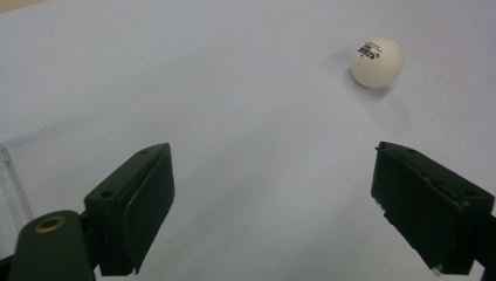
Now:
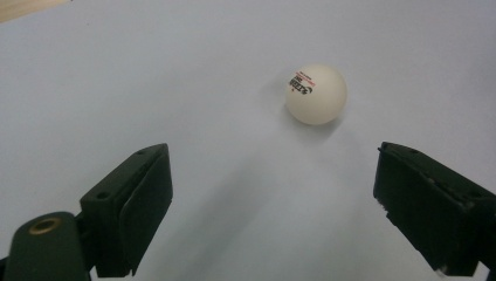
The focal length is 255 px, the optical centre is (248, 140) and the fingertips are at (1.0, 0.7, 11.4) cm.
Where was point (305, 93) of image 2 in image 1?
[373, 58]
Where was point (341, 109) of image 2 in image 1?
[396, 76]
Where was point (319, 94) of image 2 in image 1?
[382, 61]
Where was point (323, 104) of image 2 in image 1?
[383, 70]
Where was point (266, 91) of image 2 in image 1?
[332, 59]
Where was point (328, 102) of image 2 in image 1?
[387, 69]
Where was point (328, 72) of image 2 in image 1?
[391, 44]
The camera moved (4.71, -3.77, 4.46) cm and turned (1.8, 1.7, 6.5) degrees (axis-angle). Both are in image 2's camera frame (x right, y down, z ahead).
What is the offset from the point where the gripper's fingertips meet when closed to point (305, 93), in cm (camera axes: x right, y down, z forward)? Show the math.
Same point in image 1: (373, 58)
Lens distortion: small
Corrected for the turn = (373, 58) rotated by (-1.8, -1.7, -6.5) degrees = (353, 55)
Shift in x = 353 - 305 = 48 px
Pixels from centre = 353 - 248 = 105 px
Depth = (focal length × move right - pixels from centre × move ahead) / shift = (255 × 4.71 - 105 × 4.46) / 48 = (1201.05 - 468.3) / 48 = 732.75 / 48 = 15.3 cm
Right of the camera = (x - centre x) × depth / focal length = (305 - 248) × 15.3 / 255 = 3.4 cm
Down from the camera = (y - centre y) × depth / focal length = (93 - 140) × 15.3 / 255 = -2.8 cm
From the fingertips = (right, down, depth) - fingertips = (3.4, -2.8, 15.3) - (1.0, 0.7, 11.4) = (2.4, -3.5, 3.9) cm
Between the fingers? no
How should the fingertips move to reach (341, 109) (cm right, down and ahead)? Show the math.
Same point in image 1: (396, 76)
Lens distortion: small
Corrected for the turn = (396, 76) rotated by (-1.8, -1.7, -6.5) degrees = (377, 70)
Shift in y = 70 - 109 = -39 px
Pixels from centre = 70 - 140 = -70 px
Depth = (focal length × move down - pixels from centre × move ahead) / shift = (255 × (-3.77) - (-70) × 4.46) / (-39) = (-961.35 - (-312.2)) / (-39) = -649.15 / (-39) = 16.6 cm
Right of the camera = (x - centre x) × depth / focal length = (341 - 248) × 16.6 / 255 = 6.1 cm
Down from the camera = (y - centre y) × depth / focal length = (109 - 140) × 16.6 / 255 = -2.0 cm
From the fingertips = (right, down, depth) - fingertips = (6.1, -2.0, 16.6) - (1.0, 0.7, 11.4) = (5.1, -2.7, 5.2) cm
Between the fingers? no
